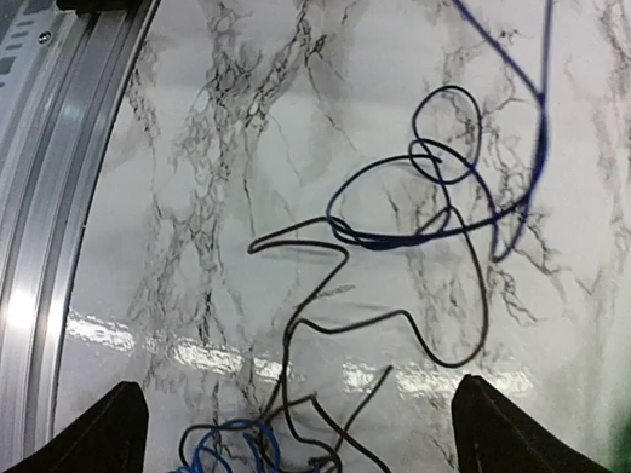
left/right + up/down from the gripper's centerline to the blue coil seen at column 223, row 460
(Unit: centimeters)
3.3 centimeters to the left; 8.3 centimeters down.
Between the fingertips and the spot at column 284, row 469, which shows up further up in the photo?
The fingertips.
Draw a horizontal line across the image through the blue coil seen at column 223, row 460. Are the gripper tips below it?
No.
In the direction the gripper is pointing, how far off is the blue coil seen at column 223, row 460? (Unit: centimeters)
Approx. 2.8 centimeters.
